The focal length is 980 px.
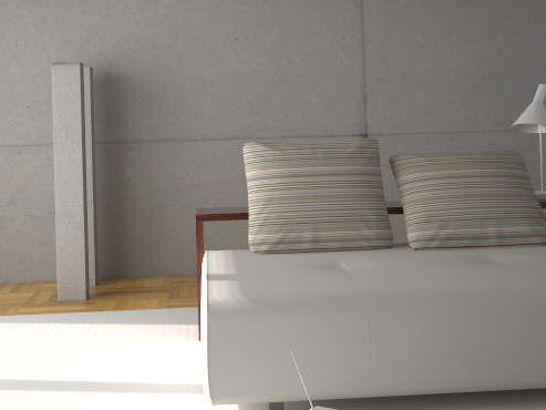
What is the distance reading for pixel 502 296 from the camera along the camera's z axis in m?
4.14

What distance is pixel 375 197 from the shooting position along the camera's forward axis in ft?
17.9

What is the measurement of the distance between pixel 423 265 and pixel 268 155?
48.1 inches

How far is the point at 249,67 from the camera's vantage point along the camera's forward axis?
7.93 m

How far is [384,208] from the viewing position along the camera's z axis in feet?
17.9

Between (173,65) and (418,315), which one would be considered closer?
(418,315)

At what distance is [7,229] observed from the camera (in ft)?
26.0

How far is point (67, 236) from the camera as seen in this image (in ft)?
23.0

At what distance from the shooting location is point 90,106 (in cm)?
752

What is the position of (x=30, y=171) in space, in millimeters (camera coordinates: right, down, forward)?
(-1945, -275, 7884)

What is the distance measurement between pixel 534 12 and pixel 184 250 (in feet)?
11.5

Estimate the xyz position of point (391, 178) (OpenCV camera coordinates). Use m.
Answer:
(0.98, -0.22, 8.09)

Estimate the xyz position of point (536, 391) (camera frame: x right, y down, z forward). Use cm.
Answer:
(117, 82, 446)

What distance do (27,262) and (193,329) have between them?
8.15 feet

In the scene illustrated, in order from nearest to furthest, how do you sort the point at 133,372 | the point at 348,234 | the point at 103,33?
the point at 133,372
the point at 348,234
the point at 103,33

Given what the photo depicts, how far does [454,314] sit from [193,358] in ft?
5.51

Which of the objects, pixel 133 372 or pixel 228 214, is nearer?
pixel 133 372

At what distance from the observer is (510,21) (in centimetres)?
805

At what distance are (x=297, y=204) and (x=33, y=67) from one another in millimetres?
3376

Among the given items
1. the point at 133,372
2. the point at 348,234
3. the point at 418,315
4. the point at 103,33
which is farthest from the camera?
the point at 103,33

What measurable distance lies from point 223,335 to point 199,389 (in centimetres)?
71

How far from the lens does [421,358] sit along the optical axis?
13.5ft

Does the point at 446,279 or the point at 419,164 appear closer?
the point at 446,279
